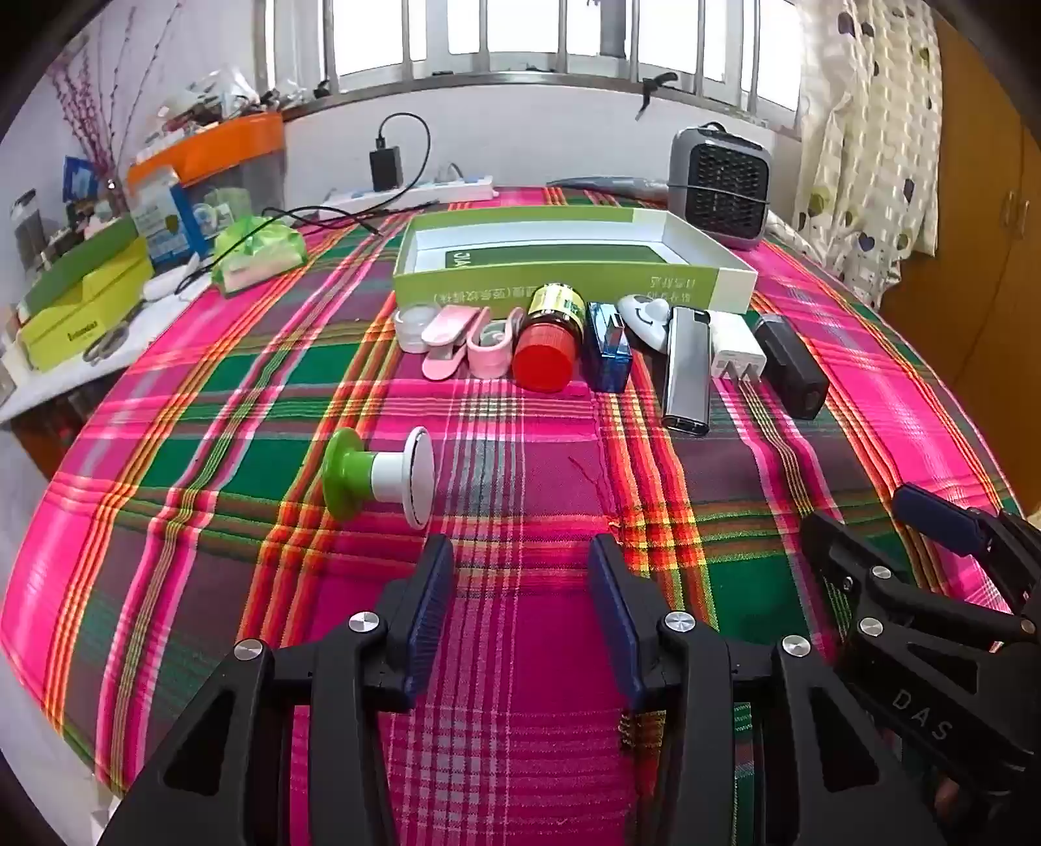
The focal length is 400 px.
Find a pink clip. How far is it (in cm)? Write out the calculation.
Position in the image: (449, 324)
Edges: (421, 333), (465, 347)
Apparent size = sqrt((465 - 421)^2 + (347 - 333)^2) = 46 px
Real size: about 2.2 cm
Depth = focal length * real size / apparent size = 400 * 2.2 / 46 = 19.1 cm
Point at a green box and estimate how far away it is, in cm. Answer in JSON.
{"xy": [479, 256], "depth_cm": 30.2}
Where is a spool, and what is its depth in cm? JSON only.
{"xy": [356, 477], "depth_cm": 11.9}
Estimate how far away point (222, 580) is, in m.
0.113
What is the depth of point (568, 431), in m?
0.166
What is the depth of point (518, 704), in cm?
9.3
